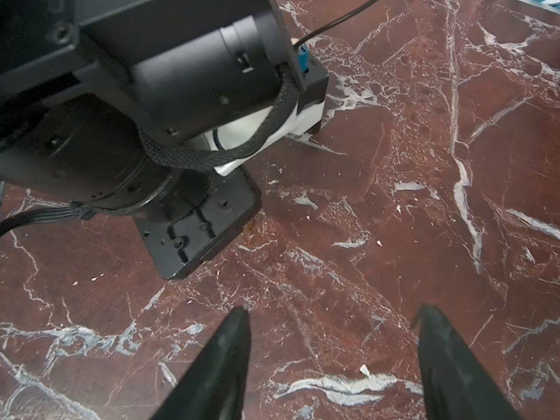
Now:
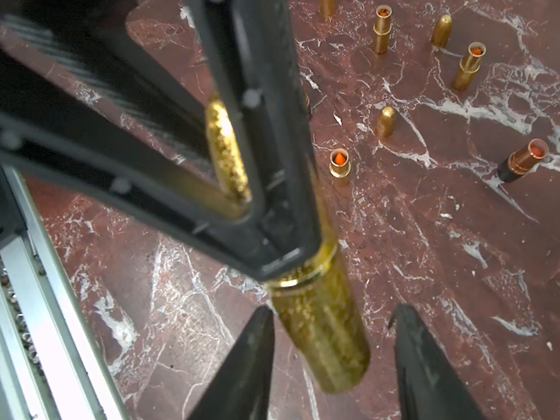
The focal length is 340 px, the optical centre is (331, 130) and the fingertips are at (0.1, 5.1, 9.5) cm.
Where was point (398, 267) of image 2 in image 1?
[243, 245]
